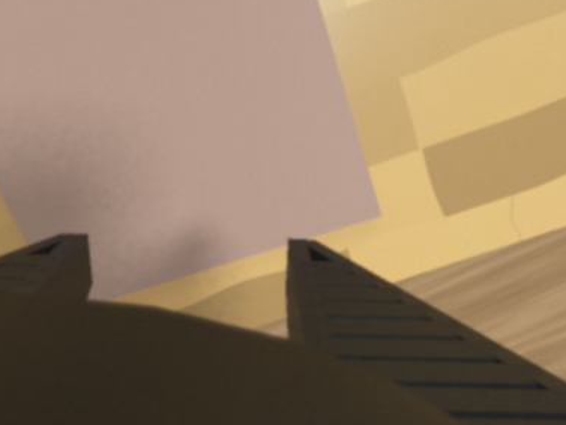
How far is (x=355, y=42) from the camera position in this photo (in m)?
0.163

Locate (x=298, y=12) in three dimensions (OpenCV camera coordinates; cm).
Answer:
(0.4, -5.2, 15.6)

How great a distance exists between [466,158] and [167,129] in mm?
87

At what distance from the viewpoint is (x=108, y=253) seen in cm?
18.2

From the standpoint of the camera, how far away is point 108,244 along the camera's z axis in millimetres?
181

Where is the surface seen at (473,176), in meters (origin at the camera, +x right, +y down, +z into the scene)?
(0.056, -0.011, 0.179)

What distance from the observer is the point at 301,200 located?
177mm

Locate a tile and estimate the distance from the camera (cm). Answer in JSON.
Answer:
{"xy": [149, 86], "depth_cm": 16.2}

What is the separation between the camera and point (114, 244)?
18.1 cm

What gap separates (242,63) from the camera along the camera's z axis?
0.161 meters

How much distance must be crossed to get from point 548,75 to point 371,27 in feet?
0.168

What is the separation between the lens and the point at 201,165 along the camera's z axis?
6.77 inches

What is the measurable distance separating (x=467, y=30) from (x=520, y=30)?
1.4cm

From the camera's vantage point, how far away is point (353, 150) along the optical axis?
0.563ft

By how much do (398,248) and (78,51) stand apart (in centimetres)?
11.0
